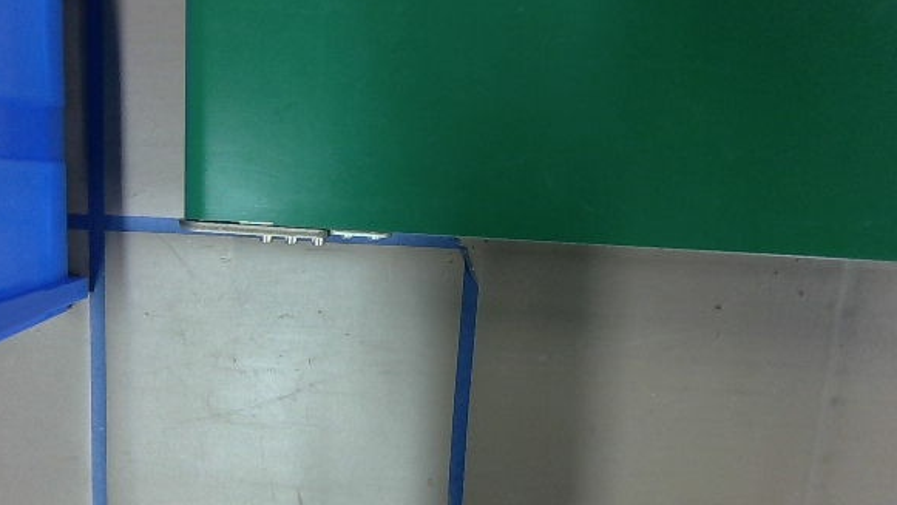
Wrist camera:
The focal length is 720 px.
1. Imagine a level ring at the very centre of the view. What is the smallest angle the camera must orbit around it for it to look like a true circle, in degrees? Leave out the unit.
8
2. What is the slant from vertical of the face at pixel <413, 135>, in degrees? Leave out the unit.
89
